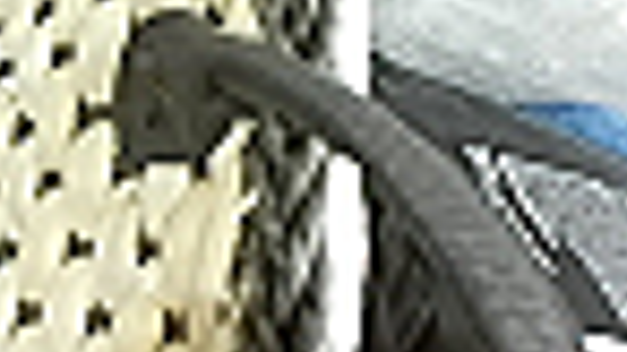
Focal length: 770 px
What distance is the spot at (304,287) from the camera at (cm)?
12.2 cm
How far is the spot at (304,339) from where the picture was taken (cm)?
12.2 cm
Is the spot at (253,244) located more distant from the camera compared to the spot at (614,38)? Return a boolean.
False
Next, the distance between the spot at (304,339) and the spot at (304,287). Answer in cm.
0.8 cm
